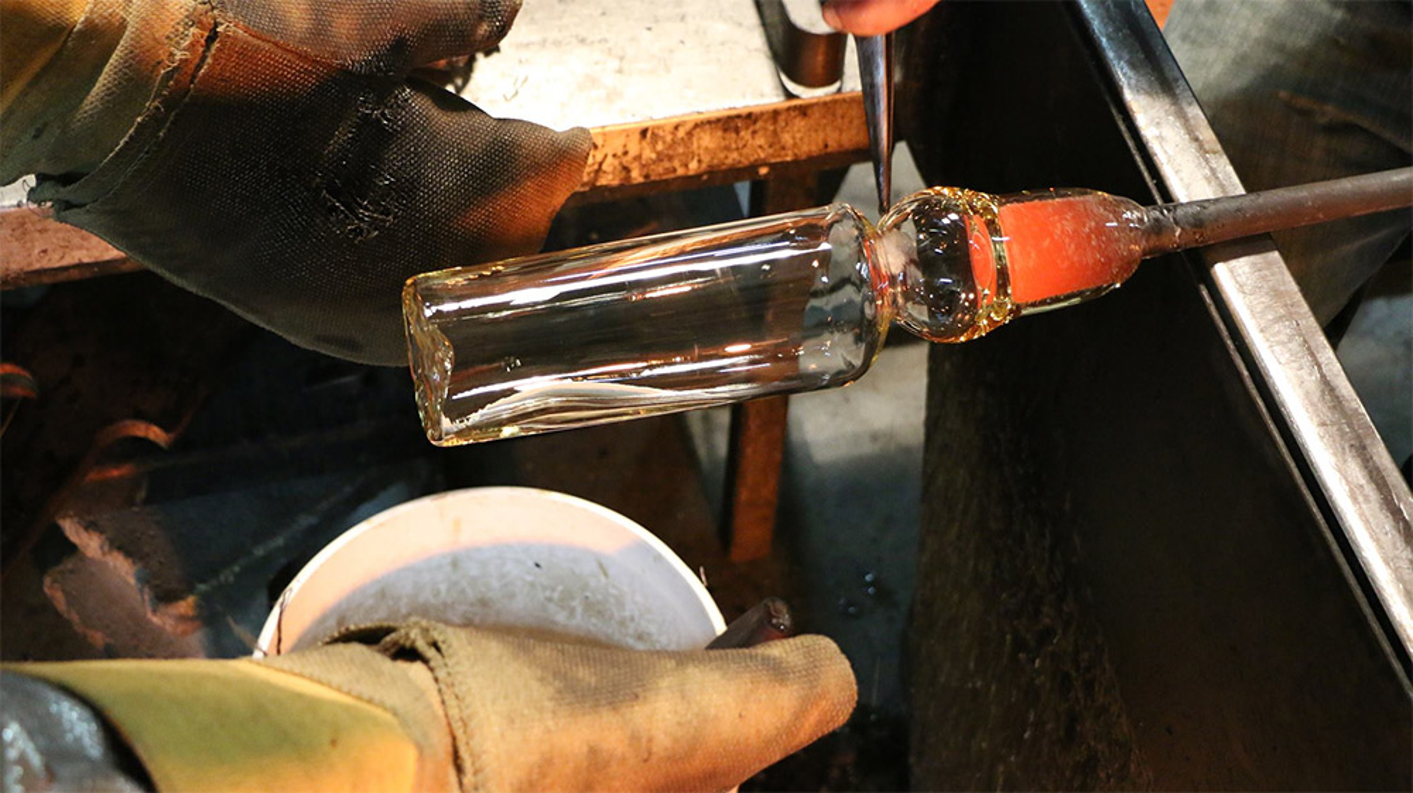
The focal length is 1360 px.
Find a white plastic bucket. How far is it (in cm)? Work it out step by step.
Location: (498, 573)
Edges: (303, 573), (705, 590)
Size in the image = √((705 - 303)² + (590 - 573)²) = 402 px
Physical size ≈ 24.6 cm
Depth = focal length · physical size / size in the image = 1360 · 24.6 / 402 = 83.2 cm
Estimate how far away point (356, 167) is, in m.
0.728
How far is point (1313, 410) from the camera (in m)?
0.683
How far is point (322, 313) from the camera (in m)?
0.765
